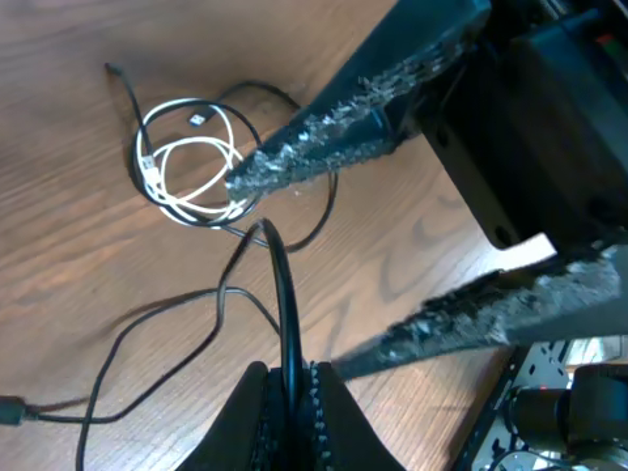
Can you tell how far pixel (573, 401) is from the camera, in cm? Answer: About 41.0 cm.
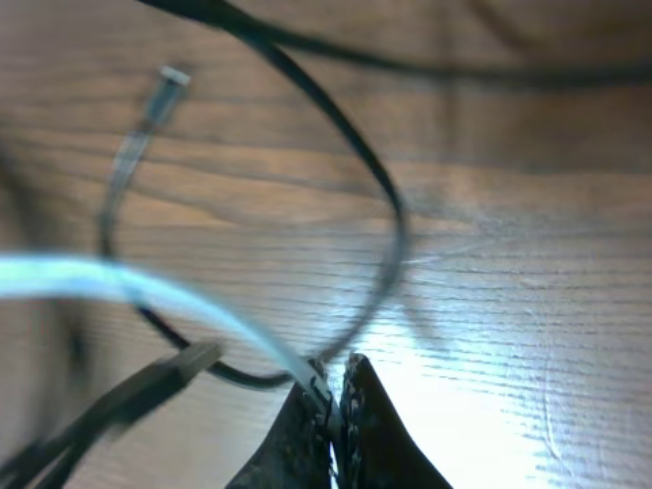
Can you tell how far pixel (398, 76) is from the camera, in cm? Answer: About 16.4 cm.
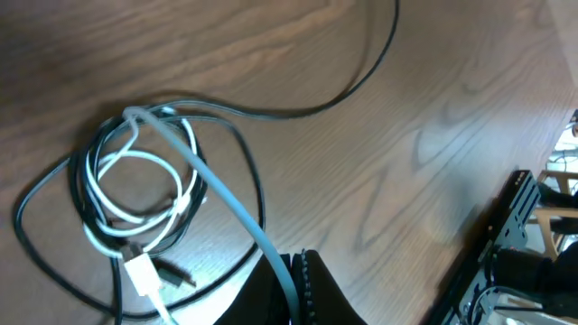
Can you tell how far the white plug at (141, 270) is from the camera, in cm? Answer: About 21.9 cm.
